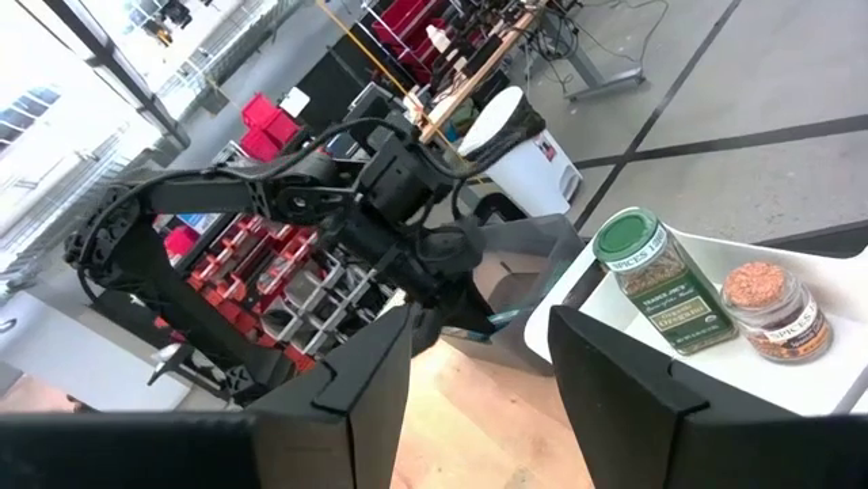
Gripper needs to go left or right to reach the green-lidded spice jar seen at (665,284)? right
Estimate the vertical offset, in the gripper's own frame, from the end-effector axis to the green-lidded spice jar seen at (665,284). 6.3 cm down.
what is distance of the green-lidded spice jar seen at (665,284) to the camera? Roughly 27.6 cm.
